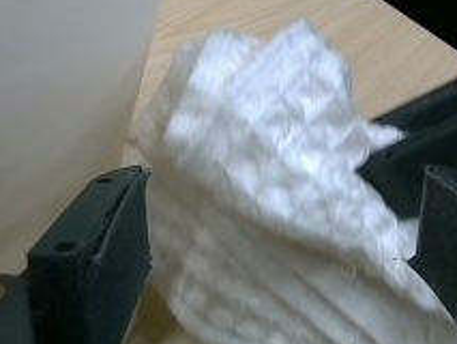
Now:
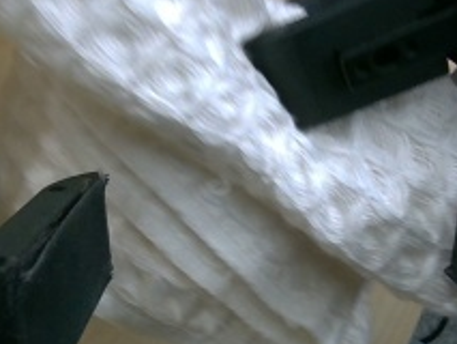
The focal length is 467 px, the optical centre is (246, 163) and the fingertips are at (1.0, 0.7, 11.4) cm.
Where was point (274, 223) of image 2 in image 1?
[389, 298]
